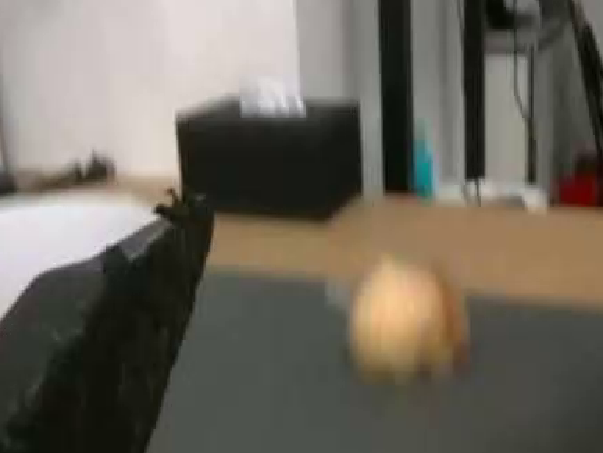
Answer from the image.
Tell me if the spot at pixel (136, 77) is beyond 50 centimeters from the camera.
Yes.
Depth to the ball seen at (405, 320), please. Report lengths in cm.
48.6 centimeters.
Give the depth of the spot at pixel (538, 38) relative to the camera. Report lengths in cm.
205.7 centimeters.
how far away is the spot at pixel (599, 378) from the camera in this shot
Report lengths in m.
0.468 meters.
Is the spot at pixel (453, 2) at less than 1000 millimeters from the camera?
No.
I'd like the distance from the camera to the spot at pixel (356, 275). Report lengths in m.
0.679 meters.
